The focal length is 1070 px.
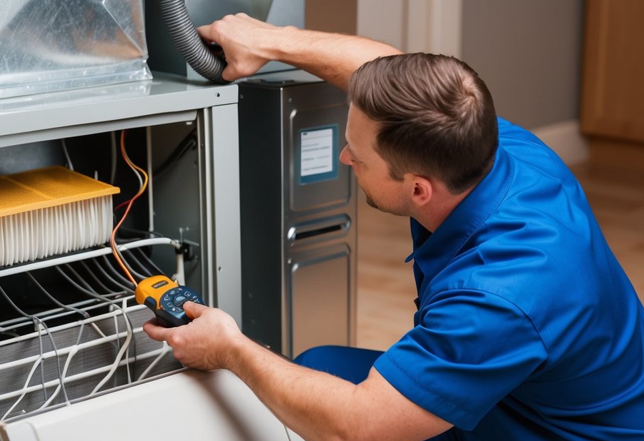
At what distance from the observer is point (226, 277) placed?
63.6 inches

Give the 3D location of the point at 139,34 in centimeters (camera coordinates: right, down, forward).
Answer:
(-26, -27, 153)

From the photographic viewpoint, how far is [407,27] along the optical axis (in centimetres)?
359

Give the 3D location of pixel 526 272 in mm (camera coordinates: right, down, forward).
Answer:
(233, 60, 1230)

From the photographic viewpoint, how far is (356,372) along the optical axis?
1690 mm

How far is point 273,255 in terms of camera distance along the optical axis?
1.79 metres

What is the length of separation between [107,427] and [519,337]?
0.50m

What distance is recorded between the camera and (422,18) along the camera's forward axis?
141 inches

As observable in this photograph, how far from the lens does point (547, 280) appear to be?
1.24 meters

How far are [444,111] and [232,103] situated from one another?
41 centimetres

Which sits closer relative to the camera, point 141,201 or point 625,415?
point 625,415

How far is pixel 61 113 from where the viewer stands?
53.1 inches

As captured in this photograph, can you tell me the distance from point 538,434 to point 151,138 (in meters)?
0.76

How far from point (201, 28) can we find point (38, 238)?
42 centimetres

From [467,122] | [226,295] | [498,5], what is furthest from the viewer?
[498,5]

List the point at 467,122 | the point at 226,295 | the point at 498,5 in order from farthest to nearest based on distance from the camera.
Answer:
the point at 498,5 → the point at 226,295 → the point at 467,122

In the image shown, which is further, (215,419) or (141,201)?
(141,201)

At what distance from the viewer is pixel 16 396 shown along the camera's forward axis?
1.39 meters

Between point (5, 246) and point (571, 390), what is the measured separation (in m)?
0.74

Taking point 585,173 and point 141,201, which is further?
point 585,173

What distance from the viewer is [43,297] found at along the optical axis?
167 cm

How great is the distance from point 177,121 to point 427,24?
84.9 inches

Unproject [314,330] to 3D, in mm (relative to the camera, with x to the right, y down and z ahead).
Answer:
(-14, 194, 1886)
